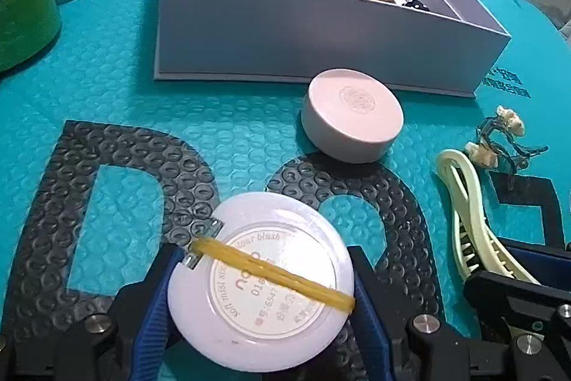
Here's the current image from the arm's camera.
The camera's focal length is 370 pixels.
If someone behind the camera can't find the flat round white compact, should I say check to the right or left of the round pink-topped jar?
a: left
b: right
Answer:
a
Nudge the flat round white compact a little leftward in the picture: are the round pink-topped jar and the flat round white compact then closer together or further apart?
a: closer together
b: further apart
Answer:
b
If a background remover erased everything farther away than the nearer of the flat round white compact and the round pink-topped jar, would the flat round white compact survive?
a: yes
b: no
Answer:
a
If the true camera distance of the round pink-topped jar were mistakenly recorded as the distance of the flat round white compact, would the recorded value for the flat round white compact be too low or too high?
a: too high
b: too low
Answer:
a
